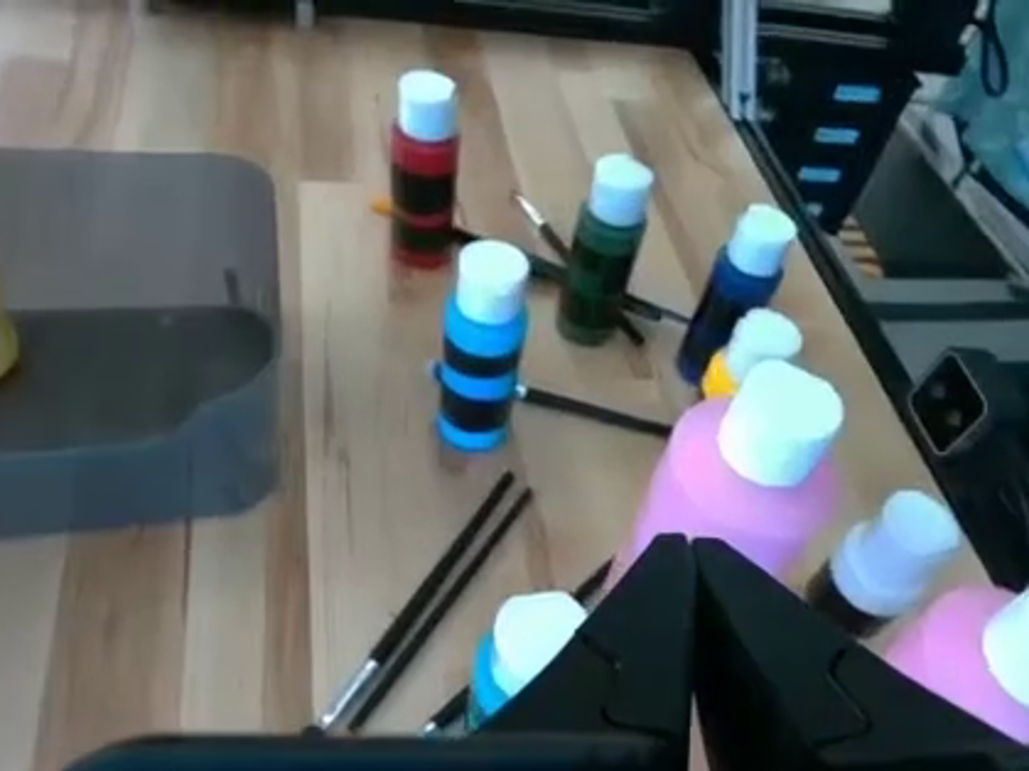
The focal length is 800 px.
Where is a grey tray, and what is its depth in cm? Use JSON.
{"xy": [8, 470], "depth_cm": 26.5}
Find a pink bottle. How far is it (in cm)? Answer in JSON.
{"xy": [1022, 654], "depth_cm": 18.1}
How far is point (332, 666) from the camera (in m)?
0.300
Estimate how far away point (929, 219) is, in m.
2.177
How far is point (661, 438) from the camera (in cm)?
40.4
